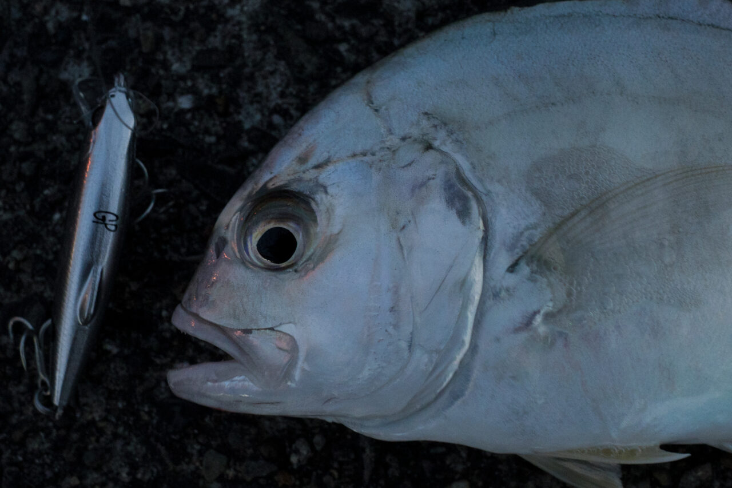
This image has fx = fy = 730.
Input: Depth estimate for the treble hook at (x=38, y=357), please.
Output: About 20.6 centimetres
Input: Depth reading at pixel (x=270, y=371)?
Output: About 15.8 centimetres
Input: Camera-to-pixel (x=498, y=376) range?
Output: About 16.4 centimetres
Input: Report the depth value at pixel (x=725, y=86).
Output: About 16.9 centimetres
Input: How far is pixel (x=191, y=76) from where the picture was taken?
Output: About 22.3 centimetres
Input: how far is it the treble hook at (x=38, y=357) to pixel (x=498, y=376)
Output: About 13.0 centimetres
